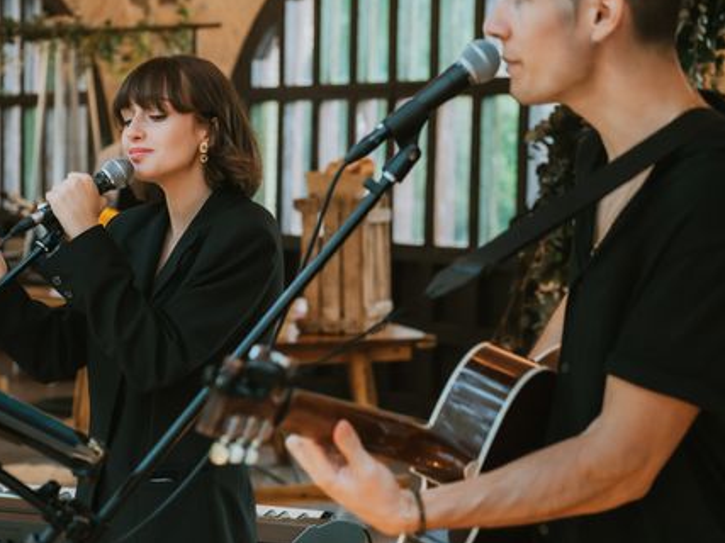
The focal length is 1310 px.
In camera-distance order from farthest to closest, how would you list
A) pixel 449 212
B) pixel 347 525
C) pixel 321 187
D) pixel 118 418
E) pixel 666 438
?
1. pixel 449 212
2. pixel 321 187
3. pixel 347 525
4. pixel 118 418
5. pixel 666 438

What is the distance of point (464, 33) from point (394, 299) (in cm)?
148

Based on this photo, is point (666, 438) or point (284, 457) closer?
point (666, 438)

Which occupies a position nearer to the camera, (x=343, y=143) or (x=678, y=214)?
(x=678, y=214)

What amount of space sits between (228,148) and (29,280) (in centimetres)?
589

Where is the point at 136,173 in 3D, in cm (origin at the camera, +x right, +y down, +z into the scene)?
(-38, -17, 222)

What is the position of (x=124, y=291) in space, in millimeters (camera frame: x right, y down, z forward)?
(-364, 30, 2009)

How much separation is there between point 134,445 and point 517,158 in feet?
15.1

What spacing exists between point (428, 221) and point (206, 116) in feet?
15.3

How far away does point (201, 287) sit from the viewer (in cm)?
209

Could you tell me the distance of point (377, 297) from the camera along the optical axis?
5.20 metres

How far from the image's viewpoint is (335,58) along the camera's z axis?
7.39m

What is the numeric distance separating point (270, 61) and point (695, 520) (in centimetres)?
659

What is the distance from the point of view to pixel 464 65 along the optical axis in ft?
5.17

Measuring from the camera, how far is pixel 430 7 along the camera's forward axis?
6.79 m

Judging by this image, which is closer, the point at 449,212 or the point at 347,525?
the point at 347,525

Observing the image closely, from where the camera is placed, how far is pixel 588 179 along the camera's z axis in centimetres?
141

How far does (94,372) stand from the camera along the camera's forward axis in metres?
2.18

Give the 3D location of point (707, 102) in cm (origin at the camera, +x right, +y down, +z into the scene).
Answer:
(40, -20, 151)

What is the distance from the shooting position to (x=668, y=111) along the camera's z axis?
4.60 feet

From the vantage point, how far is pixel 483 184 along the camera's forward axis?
664 cm

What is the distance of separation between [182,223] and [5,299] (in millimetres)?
325

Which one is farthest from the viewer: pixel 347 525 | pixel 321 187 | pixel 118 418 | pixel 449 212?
pixel 449 212
